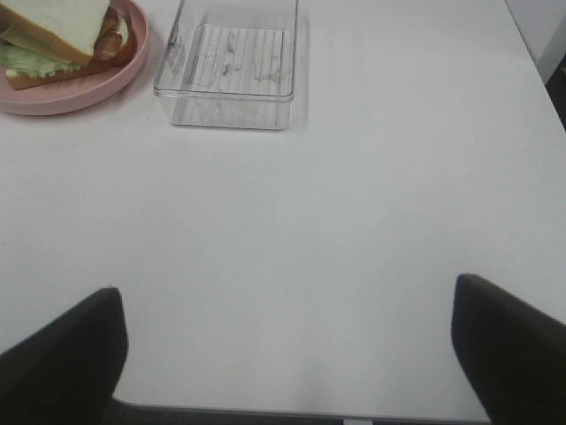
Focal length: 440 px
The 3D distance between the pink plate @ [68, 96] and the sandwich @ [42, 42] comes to 0.082 meters.
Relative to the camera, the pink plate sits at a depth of 0.431 meters.
